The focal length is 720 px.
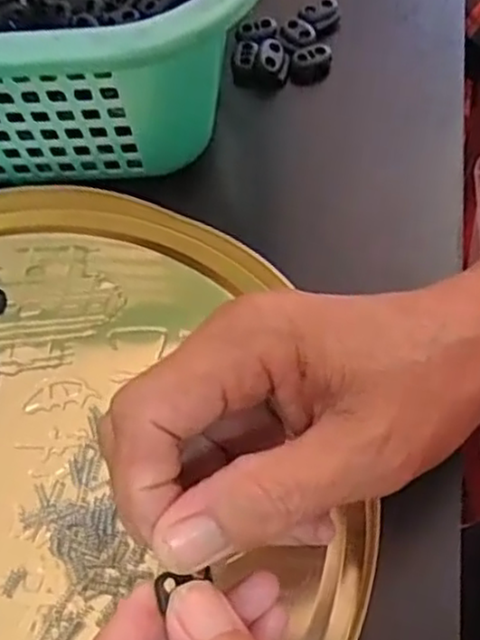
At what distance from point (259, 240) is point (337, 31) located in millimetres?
130

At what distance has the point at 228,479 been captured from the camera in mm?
183

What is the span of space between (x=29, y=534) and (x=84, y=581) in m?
0.031

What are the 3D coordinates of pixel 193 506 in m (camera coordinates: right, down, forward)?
(-0.012, 0.049, 0.181)

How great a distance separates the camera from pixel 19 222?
0.358 m

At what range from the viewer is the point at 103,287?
334 millimetres

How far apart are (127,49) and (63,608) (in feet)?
0.664

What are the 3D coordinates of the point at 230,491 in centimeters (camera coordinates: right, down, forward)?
(-0.2, 4.5, 18.1)

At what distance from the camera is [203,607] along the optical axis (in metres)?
0.177

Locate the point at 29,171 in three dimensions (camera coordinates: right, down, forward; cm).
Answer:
(-10.0, -6.7, 35.5)

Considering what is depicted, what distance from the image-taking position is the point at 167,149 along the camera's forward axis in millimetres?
353

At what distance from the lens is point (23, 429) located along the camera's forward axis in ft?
0.979

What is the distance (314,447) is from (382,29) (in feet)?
1.043

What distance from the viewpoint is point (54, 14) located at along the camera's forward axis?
1.258ft

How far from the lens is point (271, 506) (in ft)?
0.586

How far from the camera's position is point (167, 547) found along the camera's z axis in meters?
0.177
